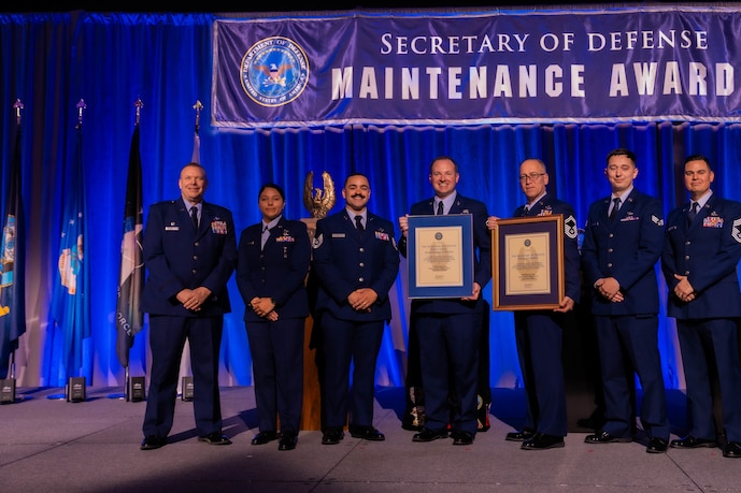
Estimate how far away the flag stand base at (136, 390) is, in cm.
626.6
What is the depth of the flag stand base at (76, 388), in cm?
621.9
